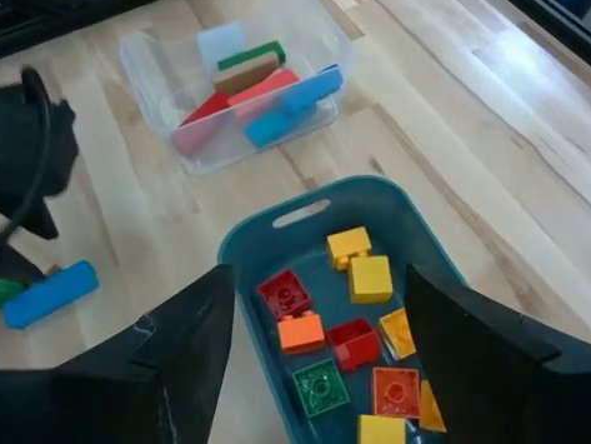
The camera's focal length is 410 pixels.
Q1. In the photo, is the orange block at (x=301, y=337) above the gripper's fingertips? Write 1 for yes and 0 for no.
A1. 0.

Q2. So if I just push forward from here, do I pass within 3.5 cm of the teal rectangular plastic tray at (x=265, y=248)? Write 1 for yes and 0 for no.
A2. 0

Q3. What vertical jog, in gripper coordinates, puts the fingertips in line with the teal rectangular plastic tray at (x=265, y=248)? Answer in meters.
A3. It's 0.081 m down.

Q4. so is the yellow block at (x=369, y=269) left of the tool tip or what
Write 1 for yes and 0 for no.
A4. 0

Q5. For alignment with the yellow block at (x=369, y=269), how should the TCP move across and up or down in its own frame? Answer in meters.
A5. It's 0.051 m right and 0.096 m down in the gripper's frame.

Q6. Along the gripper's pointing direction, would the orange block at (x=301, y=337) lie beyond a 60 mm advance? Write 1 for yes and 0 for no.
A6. 1

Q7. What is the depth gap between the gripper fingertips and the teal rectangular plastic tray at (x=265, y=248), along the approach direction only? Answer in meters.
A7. Around 0.196 m forward.

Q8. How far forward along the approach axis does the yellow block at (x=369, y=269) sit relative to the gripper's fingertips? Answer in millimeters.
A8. 189 mm from the fingertips.

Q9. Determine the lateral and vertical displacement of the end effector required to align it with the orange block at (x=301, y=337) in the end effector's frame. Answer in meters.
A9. To center the orange block at (x=301, y=337) on the tool axis, the gripper moves 0.002 m left and 0.132 m down.

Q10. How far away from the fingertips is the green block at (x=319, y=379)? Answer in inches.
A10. The gap is 8.4 in.

